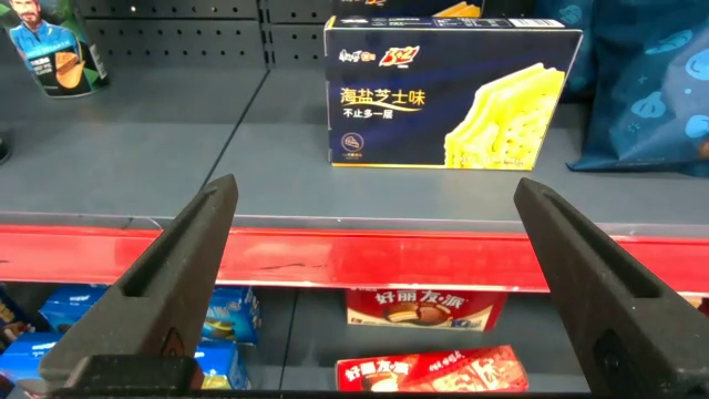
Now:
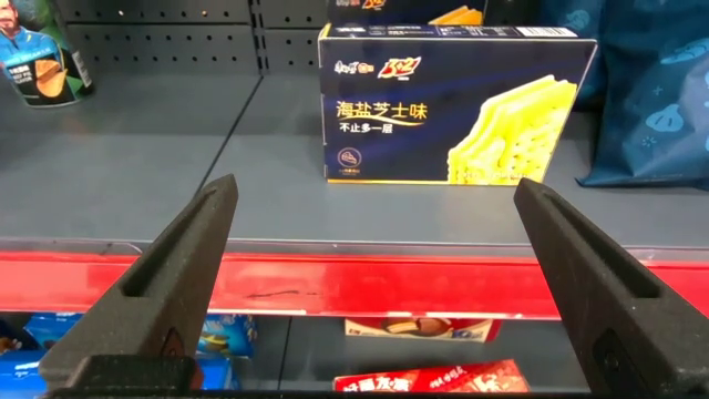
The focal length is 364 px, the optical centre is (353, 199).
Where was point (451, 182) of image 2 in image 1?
[448, 166]
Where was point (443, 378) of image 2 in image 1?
[442, 362]
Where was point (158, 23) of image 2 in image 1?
[170, 18]
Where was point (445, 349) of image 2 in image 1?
[445, 338]
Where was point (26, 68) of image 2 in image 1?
[46, 59]
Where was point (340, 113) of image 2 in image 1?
[344, 99]
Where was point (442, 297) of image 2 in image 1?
[441, 270]
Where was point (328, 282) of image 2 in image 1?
[332, 255]
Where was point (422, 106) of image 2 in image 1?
[420, 93]
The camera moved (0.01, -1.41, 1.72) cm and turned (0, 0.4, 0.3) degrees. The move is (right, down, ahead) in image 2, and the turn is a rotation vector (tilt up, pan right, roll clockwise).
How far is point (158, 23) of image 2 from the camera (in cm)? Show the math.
Match in image 1: (170, 18)
Lens distortion: small
Without the rotation = (170, 18) rotated by (0, -0.4, -0.3) degrees = (166, 18)
Disparity in x = 166 − 158 = 8 px, too small to triangulate
Estimated depth ≈ 41.8 cm
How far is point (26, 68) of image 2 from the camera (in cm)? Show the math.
Match in image 1: (46, 59)
Lens distortion: small
Without the rotation = (46, 59) rotated by (0, -0.4, -0.3) degrees = (41, 60)
Disparity in x = 41 − 26 = 15 px
Pixels from centre = 41 − 353 = -312 px
Depth = (focal length × move right − pixels from centre × move ahead) ÷ disparity = (364 × 0.01 − (-312) × 1.72) ÷ 15 = (3.64 − (-536.64)) ÷ 15 = 540.28 ÷ 15 = 36.0 cm
